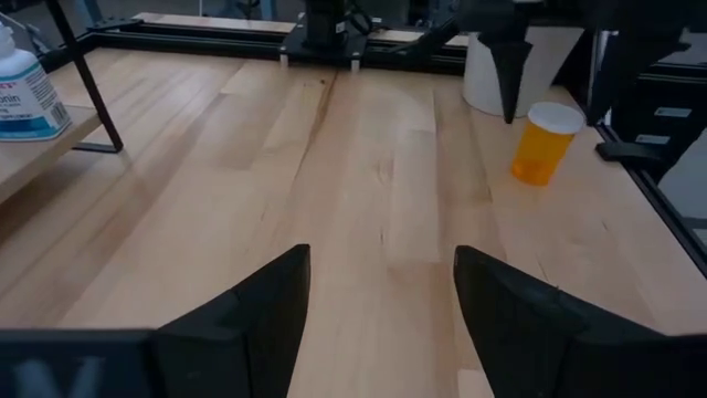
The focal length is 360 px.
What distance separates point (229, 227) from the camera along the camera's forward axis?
11.56 inches

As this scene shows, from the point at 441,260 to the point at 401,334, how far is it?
0.072 m

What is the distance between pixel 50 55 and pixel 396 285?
580 millimetres

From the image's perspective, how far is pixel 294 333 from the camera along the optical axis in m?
0.087

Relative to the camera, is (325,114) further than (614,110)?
No

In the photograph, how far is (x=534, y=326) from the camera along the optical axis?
0.226ft

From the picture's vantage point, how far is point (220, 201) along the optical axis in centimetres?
31.5

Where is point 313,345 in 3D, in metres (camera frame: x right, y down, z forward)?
(-0.027, 0.090, 0.224)

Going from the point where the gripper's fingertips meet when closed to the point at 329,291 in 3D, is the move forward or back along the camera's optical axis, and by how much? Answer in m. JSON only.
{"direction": "forward", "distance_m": 0.143}

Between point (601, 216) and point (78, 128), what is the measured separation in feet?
1.554

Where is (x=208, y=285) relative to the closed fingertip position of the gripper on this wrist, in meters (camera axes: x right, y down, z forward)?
(-0.114, 0.040, 0.142)

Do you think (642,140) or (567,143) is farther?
(642,140)

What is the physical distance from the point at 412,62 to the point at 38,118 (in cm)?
44.2

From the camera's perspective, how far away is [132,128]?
396 millimetres

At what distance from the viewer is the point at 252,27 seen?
0.651 metres

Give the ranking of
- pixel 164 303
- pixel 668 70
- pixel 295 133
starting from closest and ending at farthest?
pixel 164 303 → pixel 295 133 → pixel 668 70

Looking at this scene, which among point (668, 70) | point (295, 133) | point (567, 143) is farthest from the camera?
point (668, 70)

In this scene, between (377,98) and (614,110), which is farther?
(614,110)

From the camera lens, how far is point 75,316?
231mm

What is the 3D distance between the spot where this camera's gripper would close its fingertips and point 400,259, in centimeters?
17.0

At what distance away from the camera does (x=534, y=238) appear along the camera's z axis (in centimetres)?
29.9

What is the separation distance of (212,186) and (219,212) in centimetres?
3.7

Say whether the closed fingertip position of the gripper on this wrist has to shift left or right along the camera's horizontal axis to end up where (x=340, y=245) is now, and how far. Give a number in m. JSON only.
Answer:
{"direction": "left", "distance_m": 0.022}

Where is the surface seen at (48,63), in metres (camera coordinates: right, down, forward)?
(-0.427, -0.193, 0.491)

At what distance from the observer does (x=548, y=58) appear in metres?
0.391

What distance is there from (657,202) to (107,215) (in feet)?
1.627

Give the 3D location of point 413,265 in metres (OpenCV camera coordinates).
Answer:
(0.044, 0.048, 0.272)
